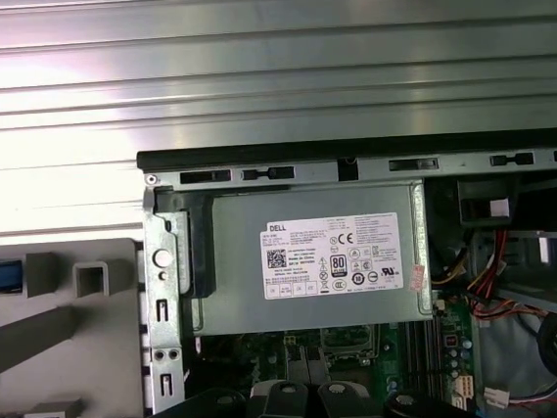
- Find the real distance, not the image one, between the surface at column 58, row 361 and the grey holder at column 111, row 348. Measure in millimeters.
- 51 mm
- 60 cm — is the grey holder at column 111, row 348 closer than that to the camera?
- yes
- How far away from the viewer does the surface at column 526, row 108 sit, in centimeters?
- Estimated at 38.7 cm.
